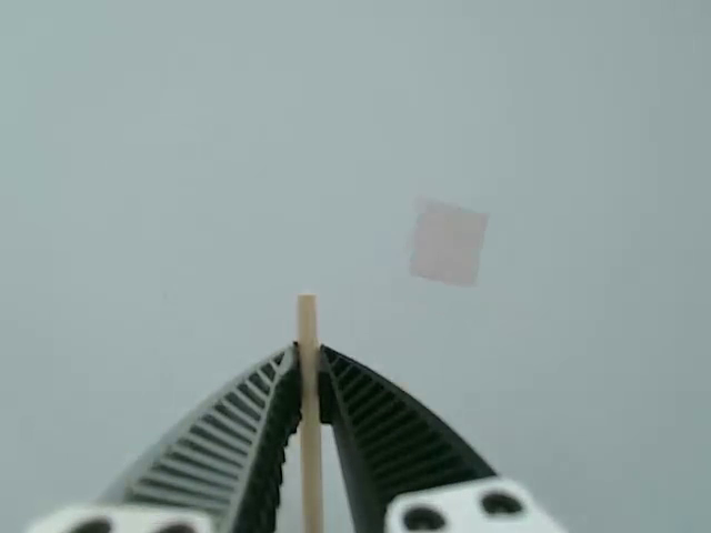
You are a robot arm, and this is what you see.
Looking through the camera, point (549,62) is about forty-one centimetres away.
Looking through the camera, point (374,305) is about thirty-nine centimetres away.
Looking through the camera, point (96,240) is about thirty-four centimetres away.
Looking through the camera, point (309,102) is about thirty-eight centimetres away.
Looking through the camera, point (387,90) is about thirty-nine centimetres away.
